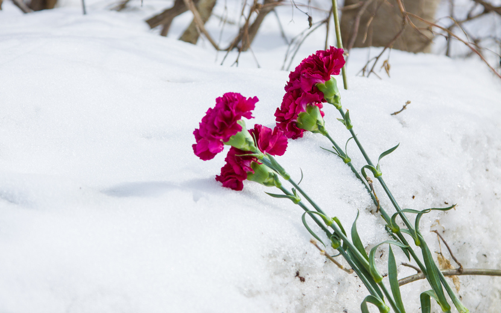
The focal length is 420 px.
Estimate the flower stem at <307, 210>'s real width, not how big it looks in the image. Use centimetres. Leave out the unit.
0.4

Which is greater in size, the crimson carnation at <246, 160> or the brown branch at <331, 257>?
crimson carnation

